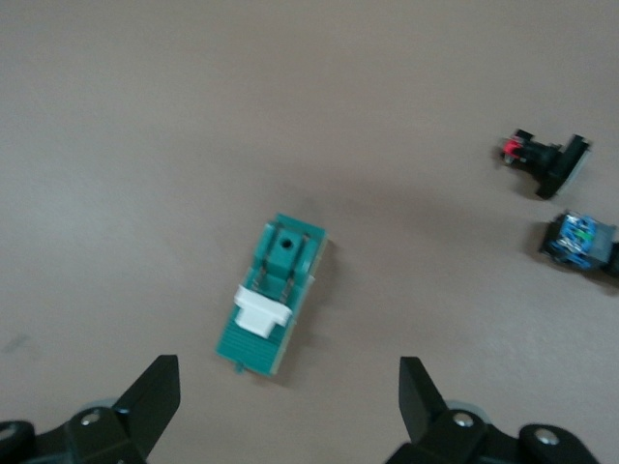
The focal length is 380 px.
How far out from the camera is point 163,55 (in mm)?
389

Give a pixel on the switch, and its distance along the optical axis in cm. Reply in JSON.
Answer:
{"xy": [276, 295], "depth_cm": 27.7}

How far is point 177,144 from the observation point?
35.5 centimetres

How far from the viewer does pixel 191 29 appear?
1.312ft

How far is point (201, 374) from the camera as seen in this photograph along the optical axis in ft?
0.952

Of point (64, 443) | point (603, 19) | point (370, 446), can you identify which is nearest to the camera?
point (64, 443)

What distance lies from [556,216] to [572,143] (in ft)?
0.208

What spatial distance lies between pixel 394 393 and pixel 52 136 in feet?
1.270

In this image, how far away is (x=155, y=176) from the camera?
34.5cm

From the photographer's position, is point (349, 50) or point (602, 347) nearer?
point (602, 347)

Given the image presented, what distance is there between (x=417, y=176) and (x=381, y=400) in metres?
0.196

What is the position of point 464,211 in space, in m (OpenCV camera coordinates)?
(0.136, -0.022, 0.335)

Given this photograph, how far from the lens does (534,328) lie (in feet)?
0.993

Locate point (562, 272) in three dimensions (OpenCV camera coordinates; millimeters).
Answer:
(213, 31, 317)

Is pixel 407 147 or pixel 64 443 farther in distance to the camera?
pixel 407 147

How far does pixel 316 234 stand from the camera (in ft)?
0.959

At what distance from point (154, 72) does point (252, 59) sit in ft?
0.334

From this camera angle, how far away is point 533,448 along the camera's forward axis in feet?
0.300
